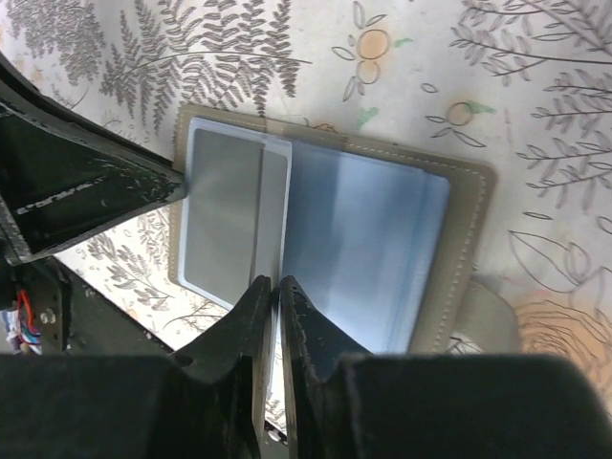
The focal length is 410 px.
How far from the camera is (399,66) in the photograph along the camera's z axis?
155 millimetres

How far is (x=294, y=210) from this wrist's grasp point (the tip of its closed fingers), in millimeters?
43

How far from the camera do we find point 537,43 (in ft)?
0.43

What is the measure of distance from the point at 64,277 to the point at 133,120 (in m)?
0.17

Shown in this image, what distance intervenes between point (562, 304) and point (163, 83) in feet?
0.70

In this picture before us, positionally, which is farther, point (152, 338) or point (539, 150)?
point (152, 338)

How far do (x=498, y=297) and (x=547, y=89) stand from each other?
7.0 cm

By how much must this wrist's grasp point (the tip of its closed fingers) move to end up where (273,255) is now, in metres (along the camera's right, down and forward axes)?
(-0.004, -0.008, 0.044)

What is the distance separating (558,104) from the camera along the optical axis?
0.431 feet

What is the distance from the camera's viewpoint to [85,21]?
0.26 meters

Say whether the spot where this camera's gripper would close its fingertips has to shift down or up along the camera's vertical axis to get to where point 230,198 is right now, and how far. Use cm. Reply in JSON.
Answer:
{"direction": "up", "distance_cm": 3.5}

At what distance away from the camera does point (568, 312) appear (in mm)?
139

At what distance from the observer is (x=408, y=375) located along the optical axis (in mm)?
33

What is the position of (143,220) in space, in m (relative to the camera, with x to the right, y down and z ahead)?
(-0.105, -0.006, 0.259)

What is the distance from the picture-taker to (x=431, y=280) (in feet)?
0.52

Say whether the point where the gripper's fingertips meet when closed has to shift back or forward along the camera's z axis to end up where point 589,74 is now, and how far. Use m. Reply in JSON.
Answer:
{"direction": "back", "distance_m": 0.022}

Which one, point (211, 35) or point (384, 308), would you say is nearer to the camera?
point (384, 308)

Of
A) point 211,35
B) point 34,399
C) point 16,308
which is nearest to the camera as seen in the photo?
point 34,399

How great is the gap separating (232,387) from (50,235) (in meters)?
0.17

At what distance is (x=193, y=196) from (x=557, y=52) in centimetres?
16.4

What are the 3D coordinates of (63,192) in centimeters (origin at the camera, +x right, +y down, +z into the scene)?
(-11.1, -1.7, 18.1)

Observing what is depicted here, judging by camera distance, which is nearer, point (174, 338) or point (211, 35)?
point (211, 35)

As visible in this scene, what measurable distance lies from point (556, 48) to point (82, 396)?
0.496 feet

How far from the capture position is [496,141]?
142mm

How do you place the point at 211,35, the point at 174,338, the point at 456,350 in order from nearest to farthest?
the point at 456,350 < the point at 211,35 < the point at 174,338

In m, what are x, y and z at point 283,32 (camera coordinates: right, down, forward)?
(-0.010, -0.085, 0.179)

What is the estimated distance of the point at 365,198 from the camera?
0.532 feet
